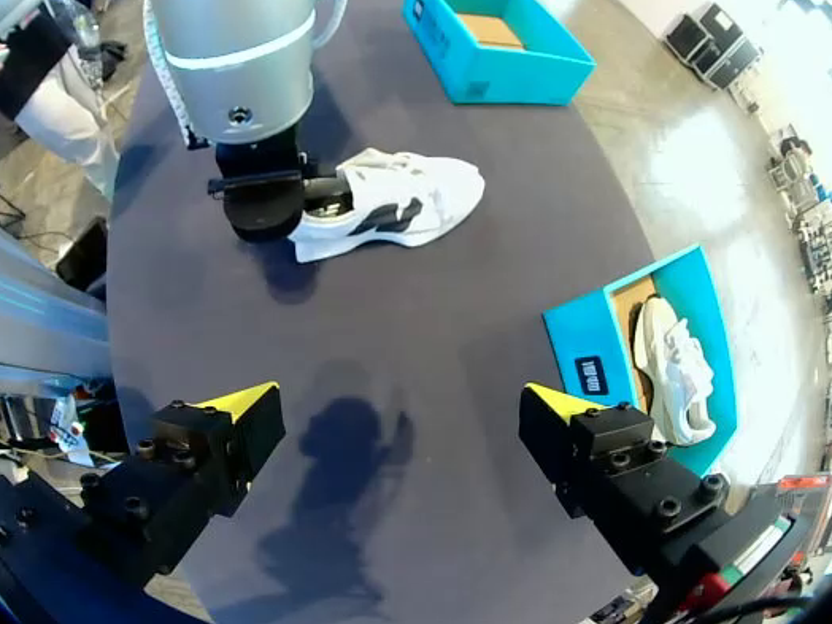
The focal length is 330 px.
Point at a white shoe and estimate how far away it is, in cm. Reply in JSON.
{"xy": [385, 202], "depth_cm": 38.5}
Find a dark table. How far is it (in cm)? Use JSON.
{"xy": [397, 338], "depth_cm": 42.6}
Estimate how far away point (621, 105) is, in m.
2.016
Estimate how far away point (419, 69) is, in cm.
59.3
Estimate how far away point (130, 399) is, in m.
0.327
